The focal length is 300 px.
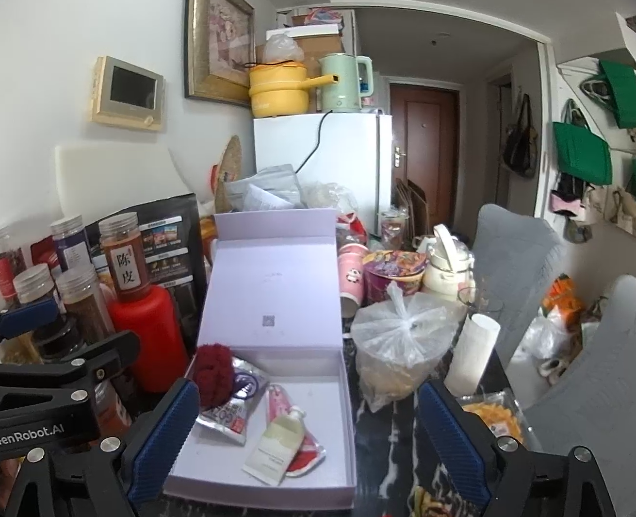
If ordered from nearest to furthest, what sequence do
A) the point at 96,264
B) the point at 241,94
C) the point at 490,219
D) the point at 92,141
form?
1. the point at 96,264
2. the point at 92,141
3. the point at 490,219
4. the point at 241,94

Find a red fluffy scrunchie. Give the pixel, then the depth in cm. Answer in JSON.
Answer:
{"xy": [214, 370], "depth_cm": 33.7}

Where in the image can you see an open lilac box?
[344,404]

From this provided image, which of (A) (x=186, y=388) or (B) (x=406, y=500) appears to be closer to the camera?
(A) (x=186, y=388)

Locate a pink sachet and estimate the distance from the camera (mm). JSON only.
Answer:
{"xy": [275, 399], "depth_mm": 381}

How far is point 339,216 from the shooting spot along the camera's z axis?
0.844 meters

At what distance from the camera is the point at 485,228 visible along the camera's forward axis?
0.833 m

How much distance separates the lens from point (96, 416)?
75mm

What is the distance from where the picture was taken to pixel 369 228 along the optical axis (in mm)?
1111

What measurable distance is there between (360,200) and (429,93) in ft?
10.405

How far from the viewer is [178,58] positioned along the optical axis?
65.0 cm

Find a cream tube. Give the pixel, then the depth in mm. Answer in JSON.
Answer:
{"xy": [277, 445], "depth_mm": 295}

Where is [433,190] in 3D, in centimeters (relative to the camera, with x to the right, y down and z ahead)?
(152.7, -93.6, 369.7)

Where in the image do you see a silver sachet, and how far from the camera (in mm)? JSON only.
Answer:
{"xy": [231, 414], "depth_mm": 328}

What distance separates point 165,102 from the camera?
643 millimetres

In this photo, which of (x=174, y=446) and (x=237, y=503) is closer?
(x=174, y=446)

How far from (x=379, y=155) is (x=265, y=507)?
1.051 meters

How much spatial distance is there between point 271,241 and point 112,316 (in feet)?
1.018

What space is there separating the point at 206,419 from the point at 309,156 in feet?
3.027

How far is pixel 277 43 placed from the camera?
83.8 centimetres

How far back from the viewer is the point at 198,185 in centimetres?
84.8

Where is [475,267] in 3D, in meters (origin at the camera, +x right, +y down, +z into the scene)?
(0.484, 0.015, 0.833)
